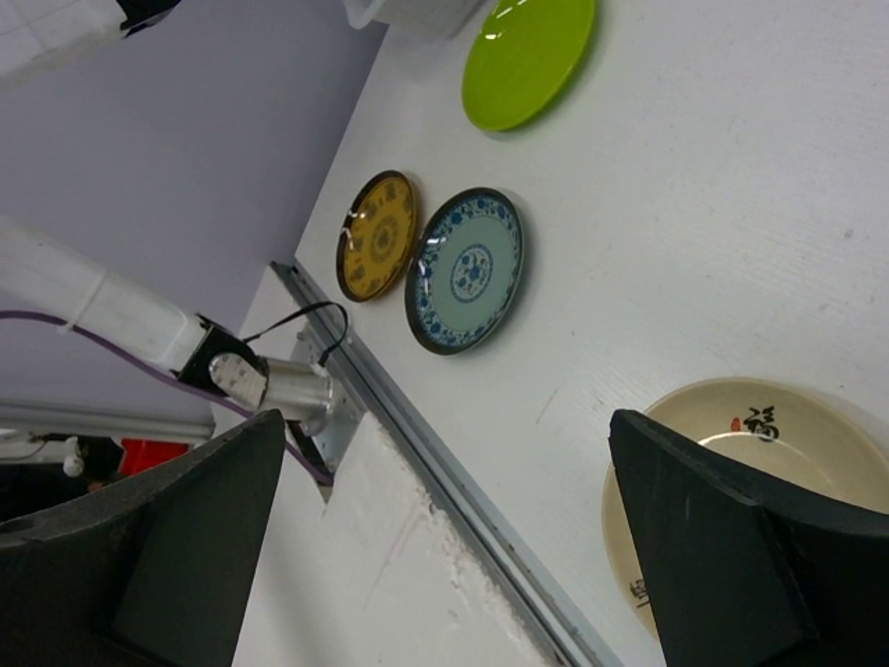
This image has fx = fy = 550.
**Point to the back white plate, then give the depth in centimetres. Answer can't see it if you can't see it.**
can't see it

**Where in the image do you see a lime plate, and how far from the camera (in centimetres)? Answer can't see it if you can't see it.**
(528, 57), 47.9 cm

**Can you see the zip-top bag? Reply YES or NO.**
NO

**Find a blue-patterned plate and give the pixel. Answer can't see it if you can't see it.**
(466, 268)

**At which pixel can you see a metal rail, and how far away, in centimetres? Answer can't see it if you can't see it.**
(459, 487), 44.4 cm

